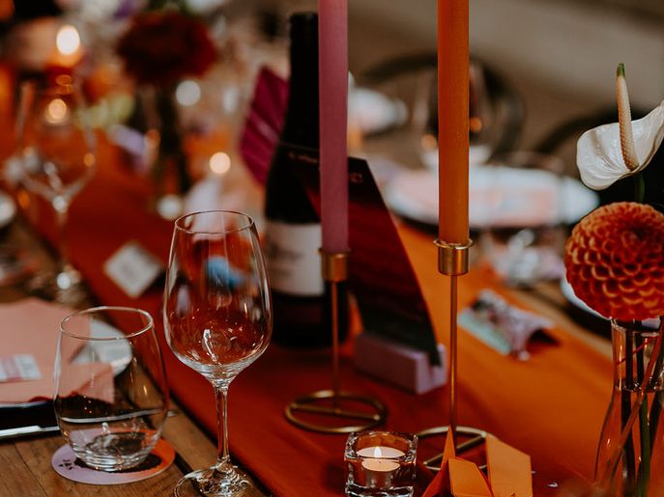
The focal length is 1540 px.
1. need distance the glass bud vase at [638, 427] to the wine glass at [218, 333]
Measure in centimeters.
distance from the glass bud vase at [638, 427] to the wine glass at [218, 333] is roughly 30.6 centimeters
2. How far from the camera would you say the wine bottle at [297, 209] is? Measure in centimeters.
From where the picture was taken, the wine bottle at [297, 209] is about 138.9 centimeters away.
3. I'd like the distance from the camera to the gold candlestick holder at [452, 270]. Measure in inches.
The camera sees the gold candlestick holder at [452, 270] at a depth of 43.0 inches.
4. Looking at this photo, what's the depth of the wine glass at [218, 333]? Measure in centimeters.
Along the camera's viewing axis, the wine glass at [218, 333] is 111.5 centimeters out.
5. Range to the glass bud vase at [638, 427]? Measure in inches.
The distance from the camera to the glass bud vase at [638, 427] is 41.4 inches.
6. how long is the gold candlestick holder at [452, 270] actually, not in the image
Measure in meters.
The true length of the gold candlestick holder at [452, 270], not its pixel size, is 0.161 meters.
